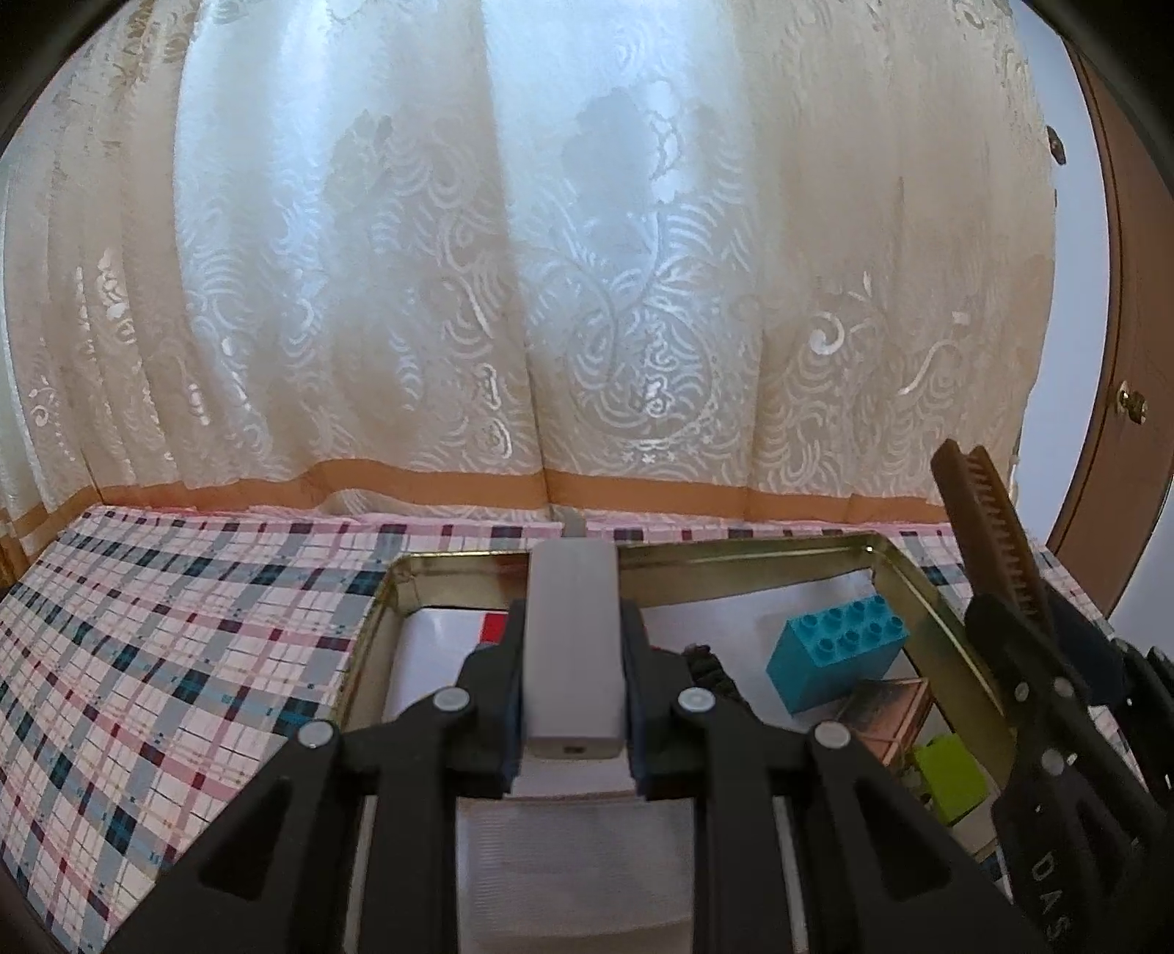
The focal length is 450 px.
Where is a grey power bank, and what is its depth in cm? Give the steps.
Position in the image: (574, 646)
Edge pixels: (523, 648), (621, 648)
Span in pixels = 621 - 523 = 98 px
True span ≈ 2.0 cm
Depth = focal length · true span / span in pixels = 450 · 2.0 / 98 = 9.2 cm
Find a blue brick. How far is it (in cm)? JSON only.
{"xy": [833, 661], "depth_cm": 16.4}
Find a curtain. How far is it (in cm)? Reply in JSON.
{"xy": [588, 257], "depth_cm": 24.1}
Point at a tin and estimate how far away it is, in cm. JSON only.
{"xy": [734, 555], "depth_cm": 23.7}
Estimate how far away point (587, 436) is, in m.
0.311
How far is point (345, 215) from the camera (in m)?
0.232
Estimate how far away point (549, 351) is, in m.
0.280
